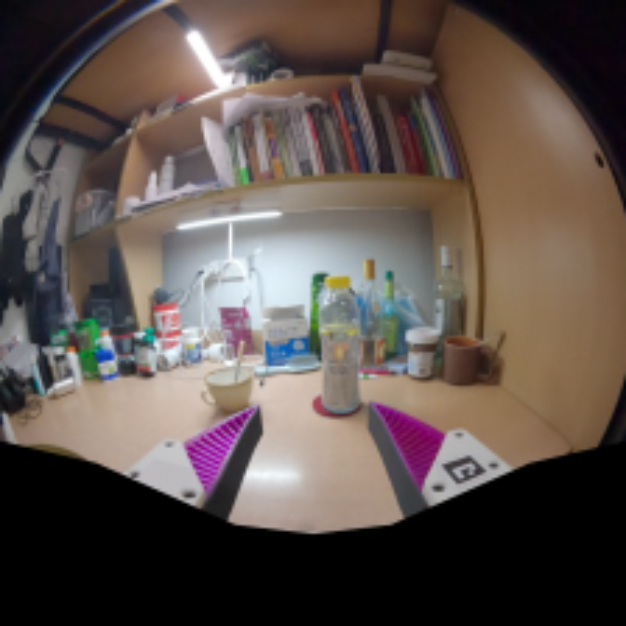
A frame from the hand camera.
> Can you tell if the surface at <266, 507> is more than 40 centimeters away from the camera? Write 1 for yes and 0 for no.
0
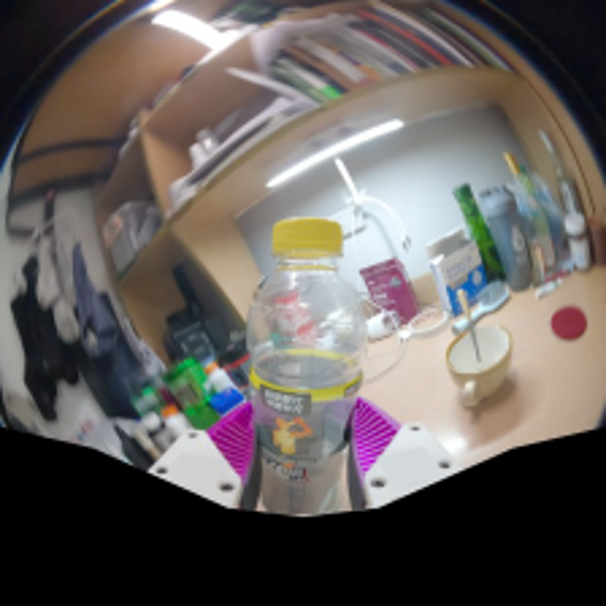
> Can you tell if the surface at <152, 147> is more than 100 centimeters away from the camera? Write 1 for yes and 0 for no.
0
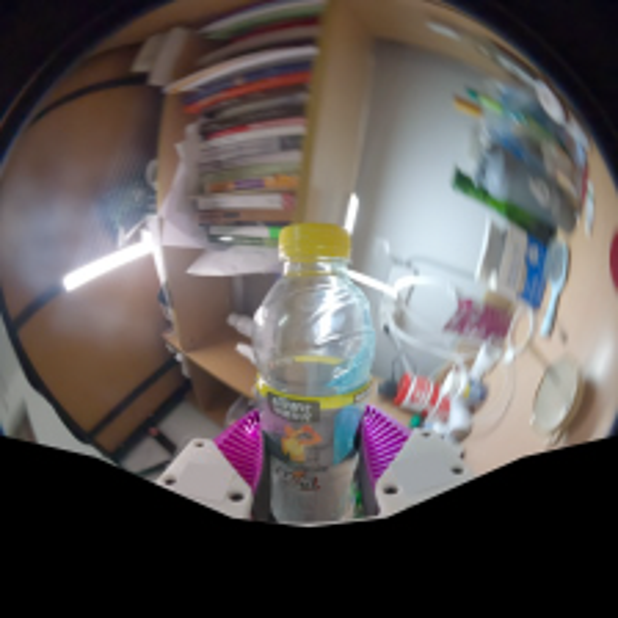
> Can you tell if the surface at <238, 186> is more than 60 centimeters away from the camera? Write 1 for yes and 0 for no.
0
